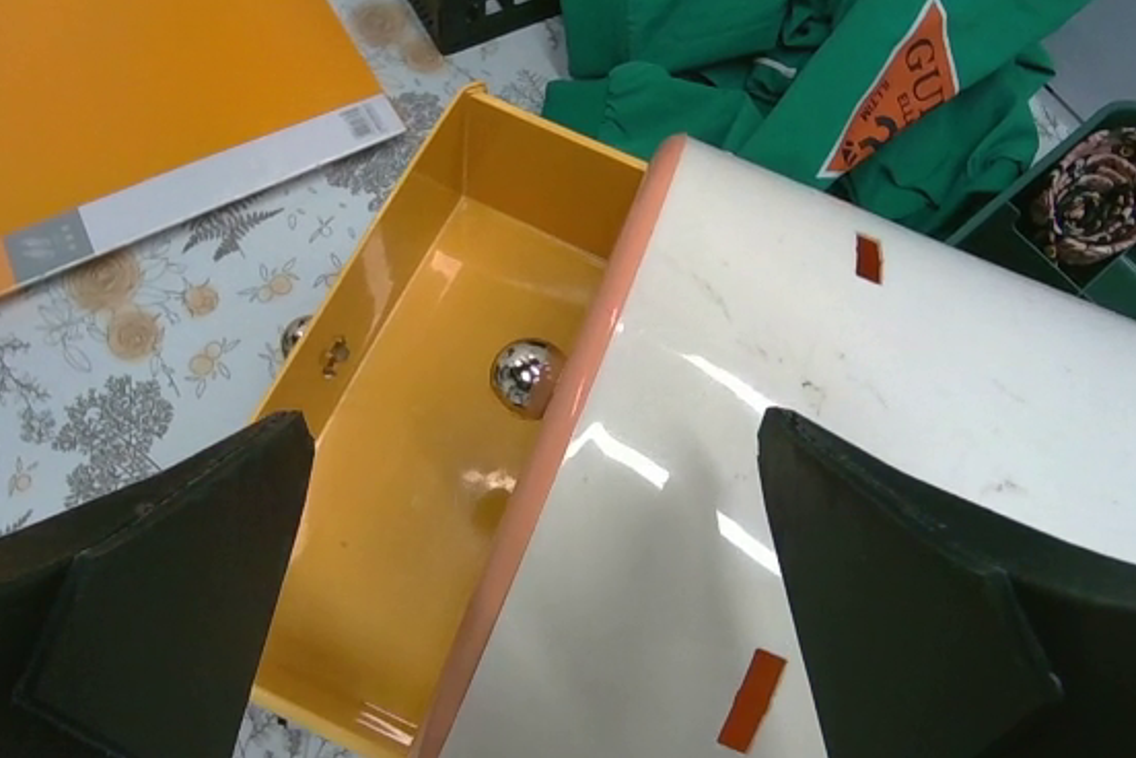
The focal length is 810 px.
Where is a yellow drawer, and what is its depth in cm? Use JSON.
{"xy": [486, 250], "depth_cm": 36.0}
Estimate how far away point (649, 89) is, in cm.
48.2
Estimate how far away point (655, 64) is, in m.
0.489
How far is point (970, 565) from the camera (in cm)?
7.8
